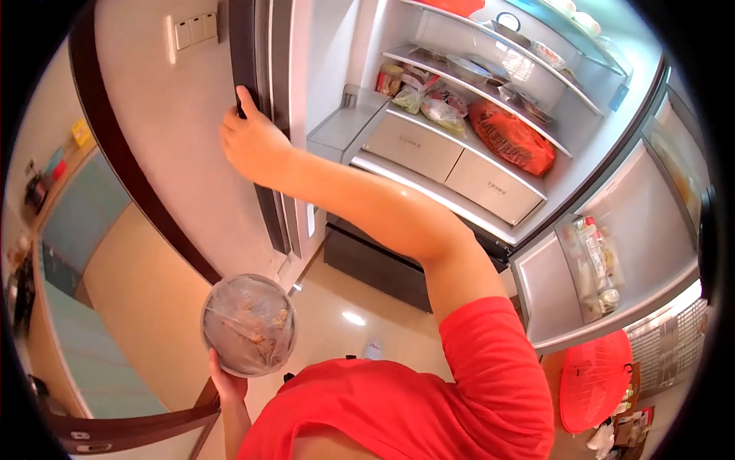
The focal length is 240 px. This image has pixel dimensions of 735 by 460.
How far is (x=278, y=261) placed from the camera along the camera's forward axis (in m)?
0.951

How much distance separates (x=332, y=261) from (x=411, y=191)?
1.172 meters

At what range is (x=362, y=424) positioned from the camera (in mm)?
175

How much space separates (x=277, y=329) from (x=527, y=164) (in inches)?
32.57

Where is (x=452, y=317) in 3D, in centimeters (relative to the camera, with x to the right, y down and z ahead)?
(9.0, 7.1, 20.7)

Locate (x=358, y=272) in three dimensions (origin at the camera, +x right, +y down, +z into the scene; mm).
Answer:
(-2, 163, 1365)

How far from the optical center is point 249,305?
0.400m

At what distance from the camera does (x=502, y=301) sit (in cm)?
19.0

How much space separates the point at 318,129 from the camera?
468mm

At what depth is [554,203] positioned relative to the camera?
0.566 meters

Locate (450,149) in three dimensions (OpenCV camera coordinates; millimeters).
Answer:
(298, -308, 675)

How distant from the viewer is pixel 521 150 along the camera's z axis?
1.828 ft

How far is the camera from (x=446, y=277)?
22.1 cm

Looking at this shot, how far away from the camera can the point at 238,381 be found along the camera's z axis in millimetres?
368
